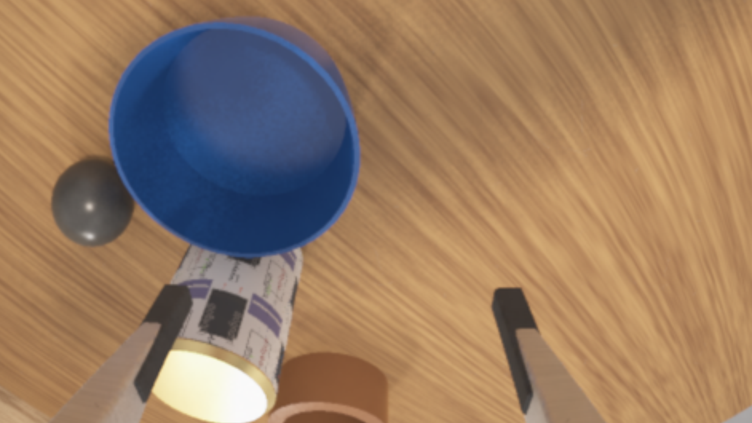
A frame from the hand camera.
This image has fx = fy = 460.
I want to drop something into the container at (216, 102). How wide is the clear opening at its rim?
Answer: 4.5 inches.
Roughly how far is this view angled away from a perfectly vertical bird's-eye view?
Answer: 35°.
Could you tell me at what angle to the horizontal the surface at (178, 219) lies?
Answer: 83°.
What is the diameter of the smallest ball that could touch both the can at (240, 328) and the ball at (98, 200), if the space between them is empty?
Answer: 1.6 inches.
